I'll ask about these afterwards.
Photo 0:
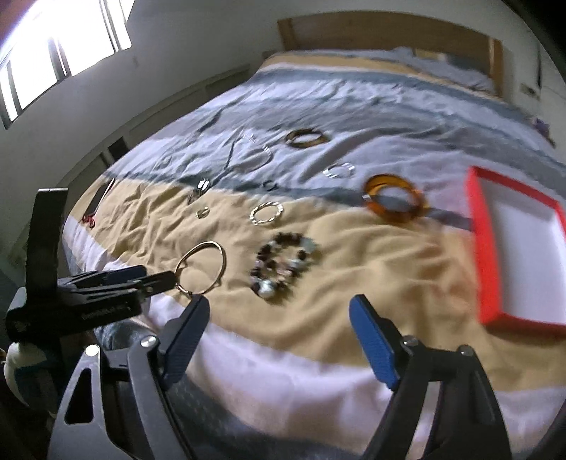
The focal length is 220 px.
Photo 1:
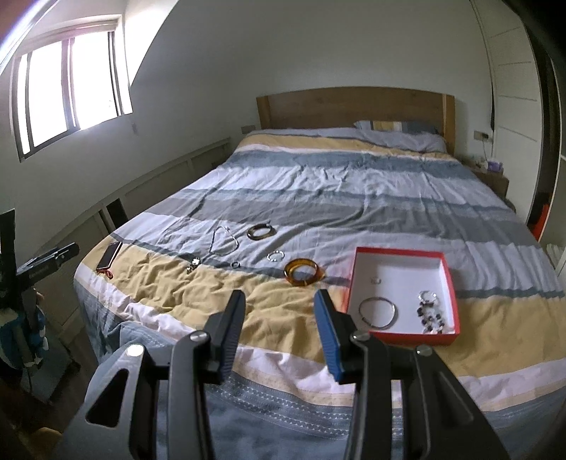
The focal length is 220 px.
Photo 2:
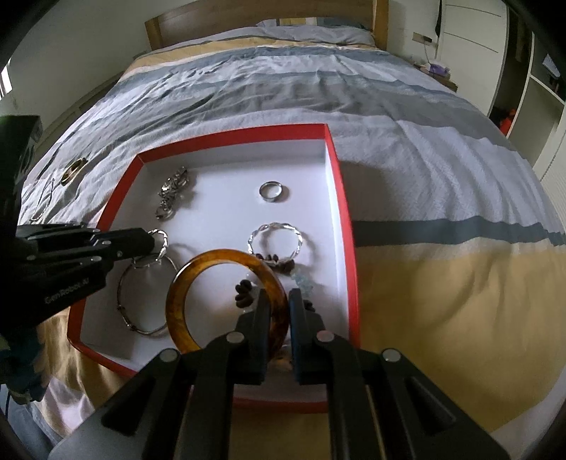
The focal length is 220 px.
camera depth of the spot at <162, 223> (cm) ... 17.9
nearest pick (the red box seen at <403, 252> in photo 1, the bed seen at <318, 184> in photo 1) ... red box
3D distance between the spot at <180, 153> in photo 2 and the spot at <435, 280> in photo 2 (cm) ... 25.4
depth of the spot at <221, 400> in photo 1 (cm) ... 24.2
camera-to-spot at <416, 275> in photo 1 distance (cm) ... 39.5
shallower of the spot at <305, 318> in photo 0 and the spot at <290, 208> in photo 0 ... spot at <305, 318> in photo 0
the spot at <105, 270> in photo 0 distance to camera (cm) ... 26.5
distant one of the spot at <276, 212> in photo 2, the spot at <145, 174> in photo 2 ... spot at <145, 174> in photo 2
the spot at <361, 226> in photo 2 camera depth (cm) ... 15.7
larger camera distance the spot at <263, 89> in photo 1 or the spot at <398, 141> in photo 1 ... spot at <263, 89> in photo 1
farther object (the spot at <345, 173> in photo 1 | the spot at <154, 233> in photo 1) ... spot at <345, 173> in photo 1
